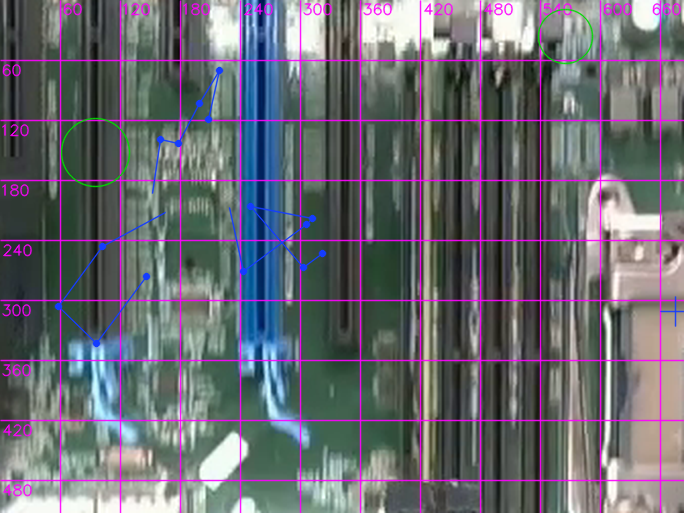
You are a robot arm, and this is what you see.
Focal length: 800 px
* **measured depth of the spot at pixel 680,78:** 20 centimeters
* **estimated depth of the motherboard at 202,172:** 21 centimeters
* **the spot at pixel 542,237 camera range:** 20 centimeters
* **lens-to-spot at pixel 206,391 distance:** 21 centimeters
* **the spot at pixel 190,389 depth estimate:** 21 centimeters
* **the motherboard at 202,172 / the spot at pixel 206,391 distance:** 6 centimeters
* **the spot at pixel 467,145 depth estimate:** 20 centimeters
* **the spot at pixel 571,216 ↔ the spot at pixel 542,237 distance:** 1 centimeter
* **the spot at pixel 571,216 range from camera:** 20 centimeters
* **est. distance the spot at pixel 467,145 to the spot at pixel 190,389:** 9 centimeters
